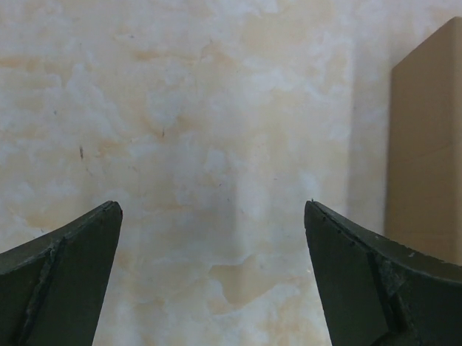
(1) Could you tell me how far to the left or right the box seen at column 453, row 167 is from the fingers?
Solution: 12.6cm right.
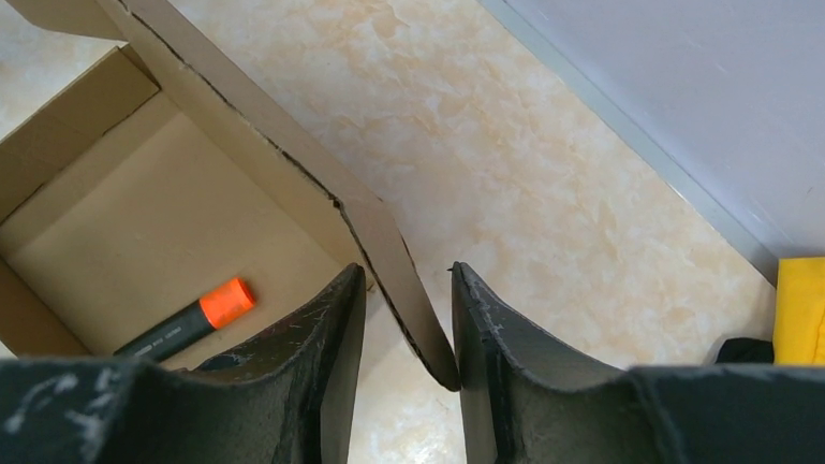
(2) Could you tell me how far to the left or right the box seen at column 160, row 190 is from the fingers?
Solution: 21.0cm left.
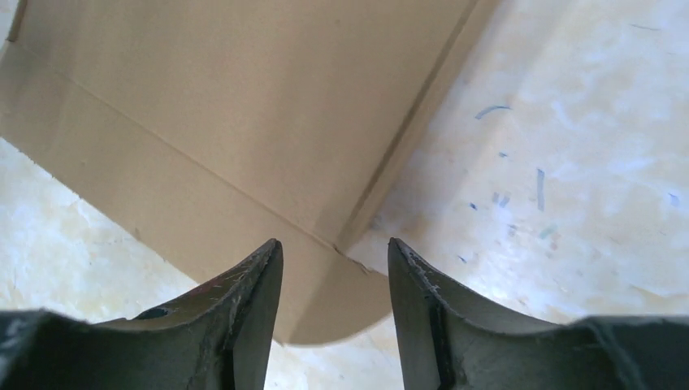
(3) Could you tell me how far to the left or right the box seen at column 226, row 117 is from the fingers?
Solution: 6.1cm left.
